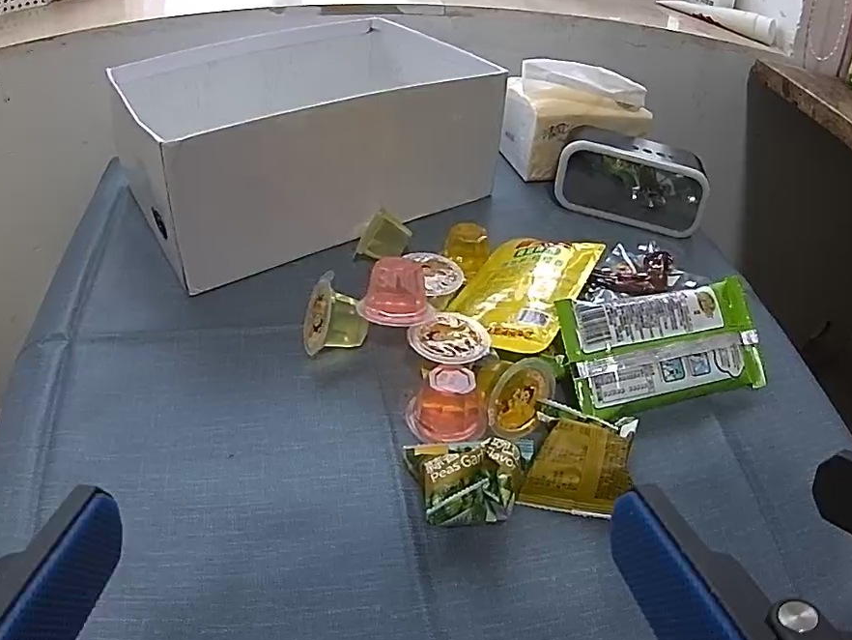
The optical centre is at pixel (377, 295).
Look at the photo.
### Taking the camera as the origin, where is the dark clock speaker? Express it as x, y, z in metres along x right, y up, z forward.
(0.226, 0.113, 0.472)

